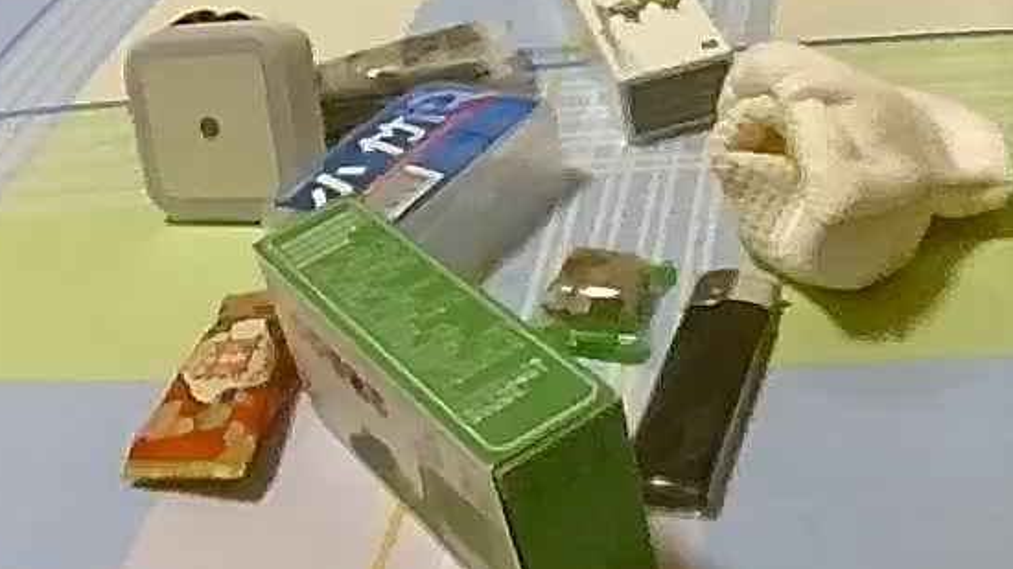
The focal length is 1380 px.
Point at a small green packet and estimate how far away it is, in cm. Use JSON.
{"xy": [605, 295], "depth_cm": 36.4}
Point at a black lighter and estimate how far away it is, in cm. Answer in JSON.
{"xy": [706, 385], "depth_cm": 33.6}
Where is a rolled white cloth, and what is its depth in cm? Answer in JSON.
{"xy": [857, 179], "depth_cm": 33.5}
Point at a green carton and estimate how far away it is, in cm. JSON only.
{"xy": [461, 391], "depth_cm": 26.9}
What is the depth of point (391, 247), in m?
0.312
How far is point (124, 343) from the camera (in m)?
0.396
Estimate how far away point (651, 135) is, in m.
0.441
